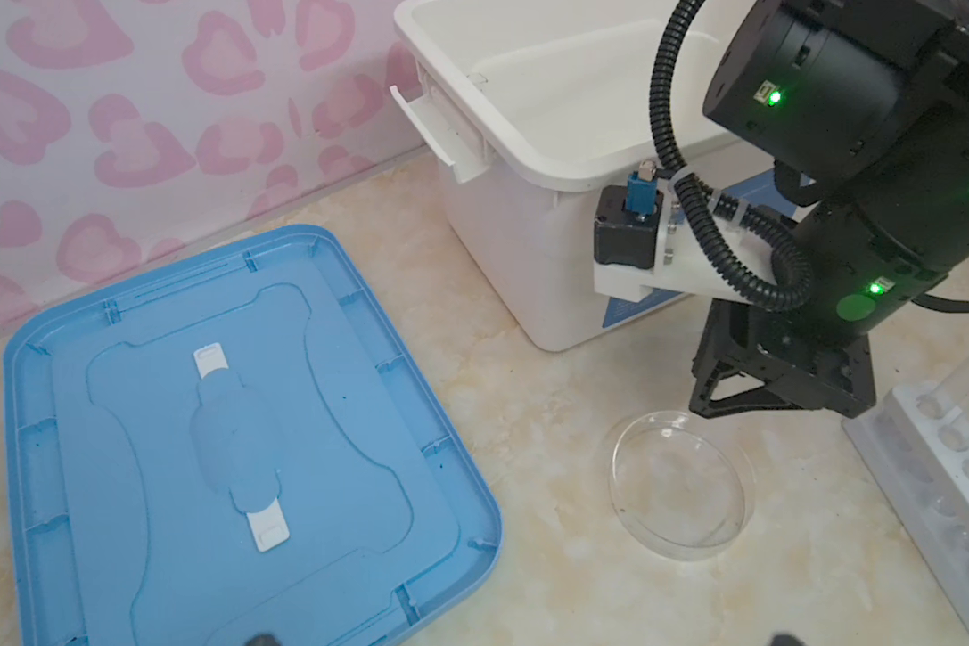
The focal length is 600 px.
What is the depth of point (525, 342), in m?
0.46
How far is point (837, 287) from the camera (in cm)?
26.2
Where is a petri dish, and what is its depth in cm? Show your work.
Position in the image: (678, 463)
Opposite edges: (681, 412), (681, 560)
Apparent size = 560 − 412 = 148 px
Physical size ≈ 9.7 cm
Depth = focal length × physical size ÷ apparent size = 600 × 9.7 ÷ 148 = 39.3 cm
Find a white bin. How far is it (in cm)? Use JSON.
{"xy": [536, 47], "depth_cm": 50.2}
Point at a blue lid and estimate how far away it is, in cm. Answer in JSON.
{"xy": [245, 478], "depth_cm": 37.9}
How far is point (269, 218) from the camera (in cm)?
56.8
